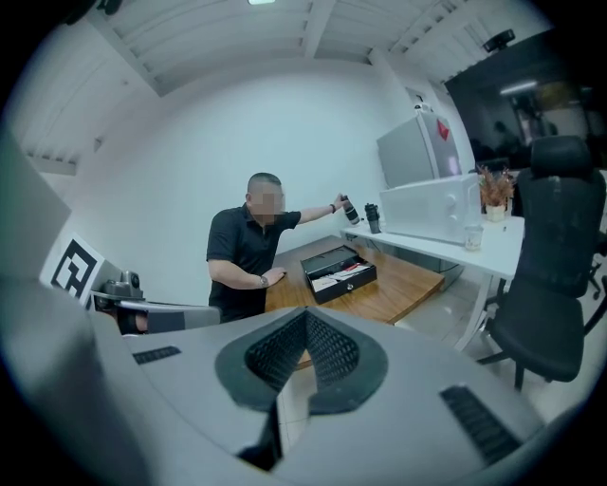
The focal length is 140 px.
Question: The spot at pixel <207, 207> is how far from the camera? (Unit: centimetres) No need to be exact. Answer in a sentence.
Answer: The spot at pixel <207, 207> sits about 104 cm away.

Question: In this picture, how far from the camera is the spot at pixel <373, 168>? (Unit: centimetres) No need to be exact. Answer in a sentence.
Answer: The spot at pixel <373, 168> sits about 127 cm away.

Question: How far off is the spot at pixel <271, 159> from whoever took this picture? (Unit: centimetres) No need to be exact. Answer in a sentence.
Answer: It's 109 cm away.

Question: Estimate how far from the lens the spot at pixel <296, 174> is. (Unit: centimetres) No need to be exact. Answer in a sentence.
Answer: It's about 115 cm away.

Question: Let me know the depth of the spot at pixel <226, 189>. (Unit: centimetres) No need to be exact. Answer in a sentence.
Answer: The depth is 105 cm.

Question: From this vantage point, how far off is the spot at pixel <345, 107>? (Unit: centimetres) No need to be exact. Tell me briefly.
Answer: 112 cm or so.

